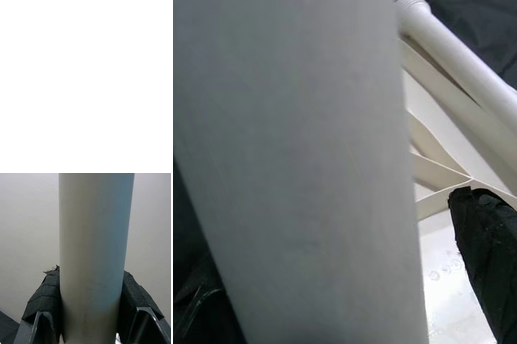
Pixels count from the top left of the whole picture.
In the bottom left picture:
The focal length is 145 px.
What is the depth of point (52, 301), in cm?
6.4
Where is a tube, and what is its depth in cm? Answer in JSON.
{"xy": [95, 255], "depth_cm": 5.8}
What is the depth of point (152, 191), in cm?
52.6
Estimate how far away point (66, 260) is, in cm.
6.3
